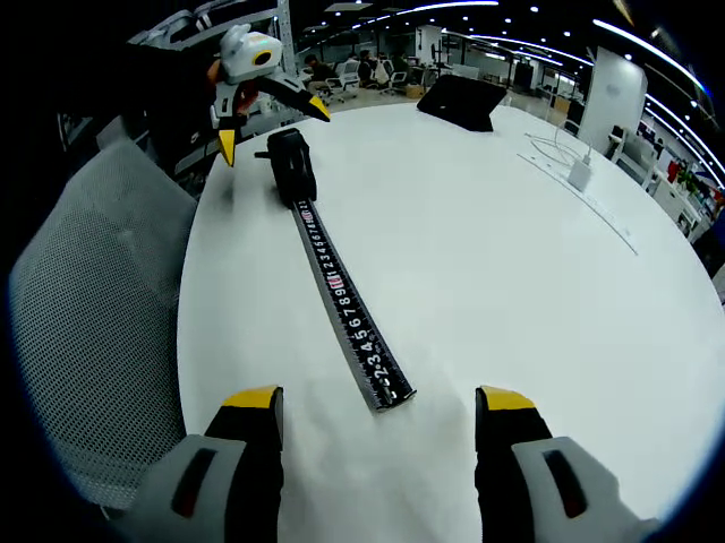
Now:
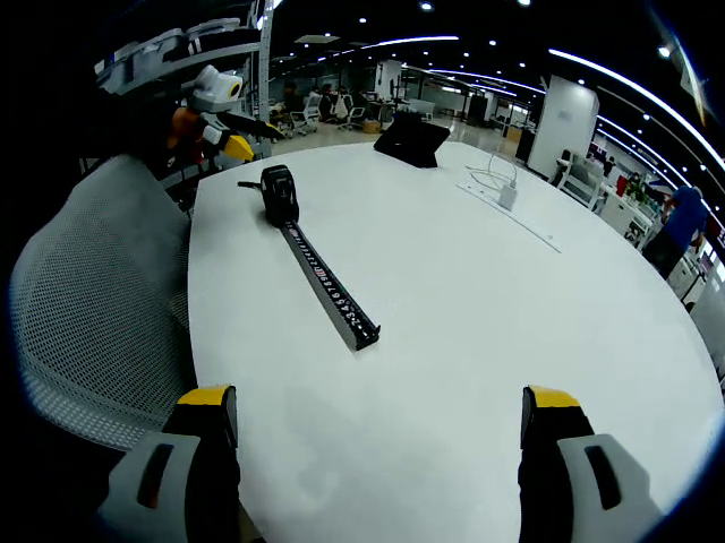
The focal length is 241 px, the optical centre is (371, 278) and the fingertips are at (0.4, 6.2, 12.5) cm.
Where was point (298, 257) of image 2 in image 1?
[305, 245]
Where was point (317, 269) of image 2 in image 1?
[325, 259]
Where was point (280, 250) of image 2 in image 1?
[290, 236]
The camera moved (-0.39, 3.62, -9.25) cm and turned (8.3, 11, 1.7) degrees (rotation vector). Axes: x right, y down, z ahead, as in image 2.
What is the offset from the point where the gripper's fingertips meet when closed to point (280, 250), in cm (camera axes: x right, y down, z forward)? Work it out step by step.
In image 1: (290, 236)
Lens distortion: small
Without the rotation = (290, 236) rotated by (-8.3, -11, -1.7) degrees = (235, 273)
Disparity in x = 235 - 280 = -45 px
Pixels from centre = 235 - 371 = -136 px
Depth = (focal length × move right - pixels from centre × move ahead) / disparity = (241 × (-0.39) - (-136) × (-9.25)) / (-45) = (-93.99 - 1258) / (-45) = -1351.99 / (-45) = 30.0 cm
Right of the camera ≈ -12.0 cm
Down from the camera ≈ -3.6 cm
From the fingertips = (right, down, depth) - fingertips = (-12.0, -3.6, 30.0) - (0.4, 6.2, 12.5) = (-12.4, -9.8, 17.5) cm
Would closing now pinch that exact spot? no
